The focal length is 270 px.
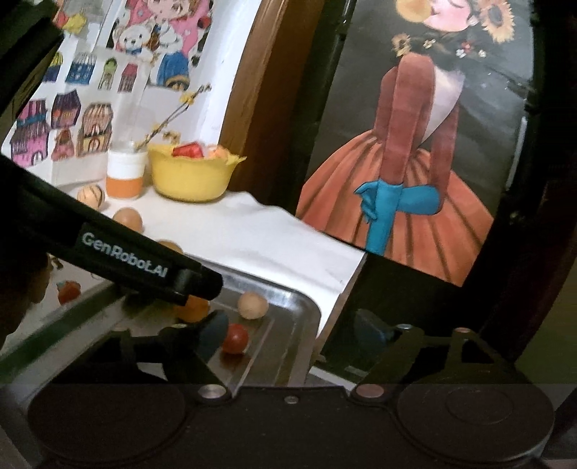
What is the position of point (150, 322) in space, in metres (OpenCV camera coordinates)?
(-0.124, 0.065, 0.208)

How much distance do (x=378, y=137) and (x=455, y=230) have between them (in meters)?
0.356

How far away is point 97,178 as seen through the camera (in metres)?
0.420

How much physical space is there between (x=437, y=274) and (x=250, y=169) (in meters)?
0.637

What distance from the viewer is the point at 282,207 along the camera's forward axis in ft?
2.845

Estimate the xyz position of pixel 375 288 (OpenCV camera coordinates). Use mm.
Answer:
(272, 127, 839)

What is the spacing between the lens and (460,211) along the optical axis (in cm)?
67.5

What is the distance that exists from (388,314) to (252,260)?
645 millimetres

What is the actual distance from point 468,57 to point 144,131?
0.906 m

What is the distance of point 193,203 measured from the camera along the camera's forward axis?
20.77 inches

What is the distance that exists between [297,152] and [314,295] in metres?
0.593

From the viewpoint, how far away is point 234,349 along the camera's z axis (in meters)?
0.198

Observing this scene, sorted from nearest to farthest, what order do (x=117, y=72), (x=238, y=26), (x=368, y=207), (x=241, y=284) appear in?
(x=241, y=284) < (x=117, y=72) < (x=238, y=26) < (x=368, y=207)

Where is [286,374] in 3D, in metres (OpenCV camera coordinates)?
(-0.003, 0.095, 0.189)

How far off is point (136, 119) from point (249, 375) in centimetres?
53.4

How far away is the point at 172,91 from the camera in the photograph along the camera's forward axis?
49.5cm

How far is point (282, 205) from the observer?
2.847ft

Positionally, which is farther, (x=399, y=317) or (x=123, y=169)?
(x=399, y=317)

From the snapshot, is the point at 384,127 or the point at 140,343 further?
the point at 384,127

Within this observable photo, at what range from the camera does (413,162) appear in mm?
685

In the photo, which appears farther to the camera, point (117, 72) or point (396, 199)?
point (396, 199)

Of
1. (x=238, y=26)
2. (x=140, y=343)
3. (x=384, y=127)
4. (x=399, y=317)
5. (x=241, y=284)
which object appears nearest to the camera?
(x=140, y=343)

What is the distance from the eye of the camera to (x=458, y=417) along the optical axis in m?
0.040
